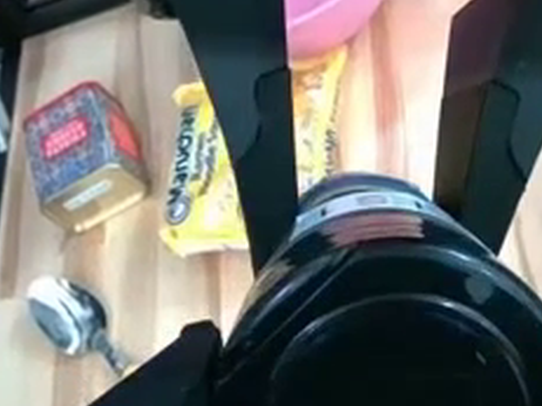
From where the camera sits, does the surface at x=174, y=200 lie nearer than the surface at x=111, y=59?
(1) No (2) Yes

2

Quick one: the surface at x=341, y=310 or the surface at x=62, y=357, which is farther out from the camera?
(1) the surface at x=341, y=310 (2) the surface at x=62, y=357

2

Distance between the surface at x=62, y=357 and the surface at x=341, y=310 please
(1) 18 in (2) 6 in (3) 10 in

1

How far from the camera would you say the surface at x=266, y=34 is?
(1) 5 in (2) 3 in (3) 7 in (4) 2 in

1

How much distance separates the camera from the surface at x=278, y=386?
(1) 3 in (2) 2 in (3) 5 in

1

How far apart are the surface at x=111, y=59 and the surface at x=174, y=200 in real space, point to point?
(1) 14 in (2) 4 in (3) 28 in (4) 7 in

4

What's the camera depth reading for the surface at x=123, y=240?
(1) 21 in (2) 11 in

1

